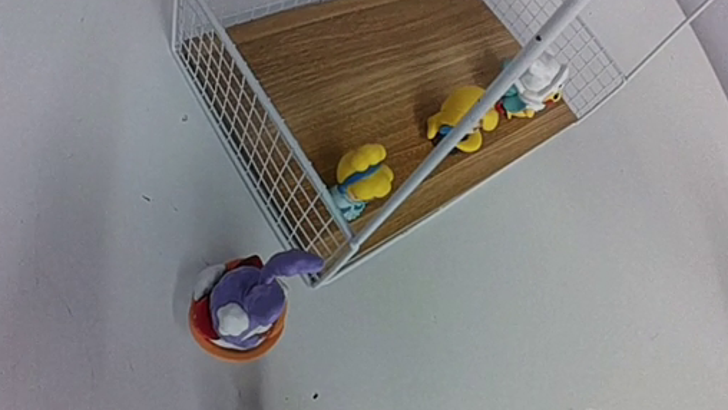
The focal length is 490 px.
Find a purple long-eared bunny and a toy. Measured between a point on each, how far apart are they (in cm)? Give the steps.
Purple long-eared bunny: at (248, 297), depth ≈ 19.7 cm
Toy: at (363, 175), depth ≈ 26.4 cm
Gap in the image plane ≈ 7.2 cm
Depth gap = 26.4 − 19.7 = 6.7 cm
Total distance = √(gap in the image plane² + depth gap²) = √(7.2² + 6.7²) = 9.8 cm
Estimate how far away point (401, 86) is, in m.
0.362
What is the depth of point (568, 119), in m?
0.416
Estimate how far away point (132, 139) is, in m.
0.292
